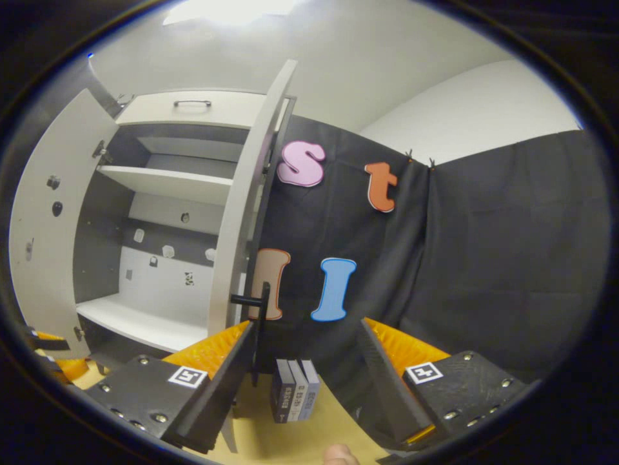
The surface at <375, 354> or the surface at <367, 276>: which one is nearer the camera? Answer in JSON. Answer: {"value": "surface at <375, 354>"}
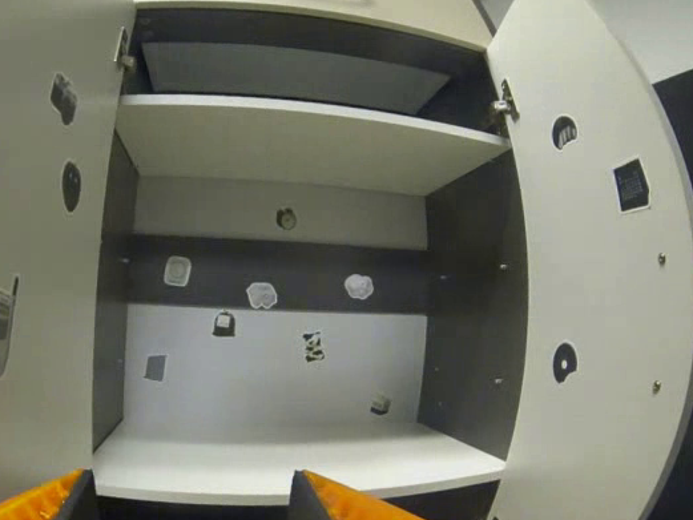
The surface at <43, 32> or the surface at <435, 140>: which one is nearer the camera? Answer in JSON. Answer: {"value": "surface at <43, 32>"}
